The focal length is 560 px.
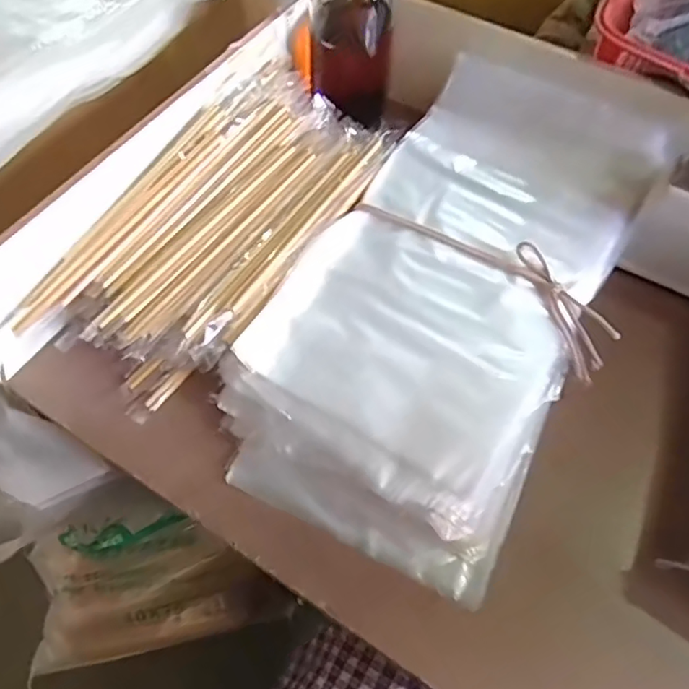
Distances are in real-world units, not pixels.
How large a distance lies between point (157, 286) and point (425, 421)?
9.11 inches

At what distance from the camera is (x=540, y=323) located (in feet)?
1.494

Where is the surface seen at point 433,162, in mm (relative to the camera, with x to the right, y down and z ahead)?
(82, -168, 537)

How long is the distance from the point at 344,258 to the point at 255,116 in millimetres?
158

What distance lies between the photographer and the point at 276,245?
18.26 inches

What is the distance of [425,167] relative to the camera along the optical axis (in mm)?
535

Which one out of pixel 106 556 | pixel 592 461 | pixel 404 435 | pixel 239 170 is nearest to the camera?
pixel 404 435

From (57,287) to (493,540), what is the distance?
38.0cm

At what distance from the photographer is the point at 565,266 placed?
0.478 meters

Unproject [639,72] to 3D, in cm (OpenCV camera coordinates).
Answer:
(24.7, -22.8, 50.2)

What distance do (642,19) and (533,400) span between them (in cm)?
37.9

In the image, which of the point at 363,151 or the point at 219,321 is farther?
the point at 363,151

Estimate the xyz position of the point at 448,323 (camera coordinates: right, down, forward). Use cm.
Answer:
(8.1, -1.6, 45.0)

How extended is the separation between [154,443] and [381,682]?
23.8 cm

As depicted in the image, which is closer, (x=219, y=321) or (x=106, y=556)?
(x=219, y=321)

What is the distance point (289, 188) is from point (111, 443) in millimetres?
259

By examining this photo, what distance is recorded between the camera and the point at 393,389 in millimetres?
414

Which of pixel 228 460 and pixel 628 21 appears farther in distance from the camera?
pixel 628 21

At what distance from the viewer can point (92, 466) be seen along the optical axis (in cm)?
41.9

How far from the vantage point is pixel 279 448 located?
1.335ft

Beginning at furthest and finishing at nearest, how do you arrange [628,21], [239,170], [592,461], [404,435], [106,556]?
[106,556] → [628,21] → [239,170] → [592,461] → [404,435]

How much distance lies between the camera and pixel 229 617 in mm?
781

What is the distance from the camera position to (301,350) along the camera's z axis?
1.403ft
